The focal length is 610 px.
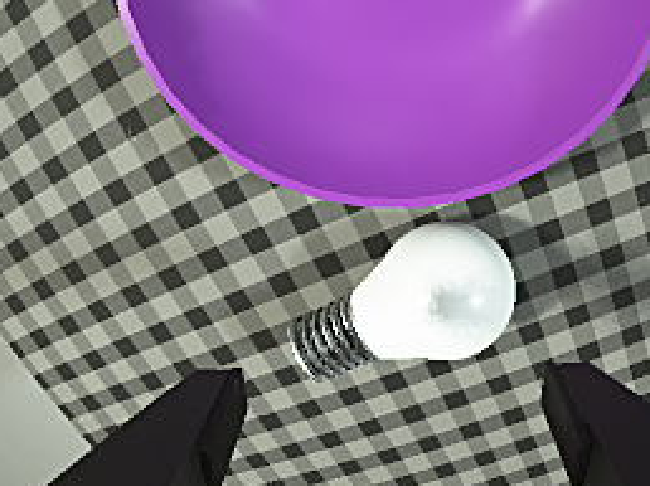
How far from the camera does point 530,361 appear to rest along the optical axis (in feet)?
0.786

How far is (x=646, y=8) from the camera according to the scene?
0.477ft

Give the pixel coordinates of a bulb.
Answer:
(414,305)

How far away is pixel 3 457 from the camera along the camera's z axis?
5.453 feet

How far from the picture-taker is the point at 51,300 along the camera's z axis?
25.1 cm

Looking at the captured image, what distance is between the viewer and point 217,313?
0.244 metres

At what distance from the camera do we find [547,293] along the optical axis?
22.5cm
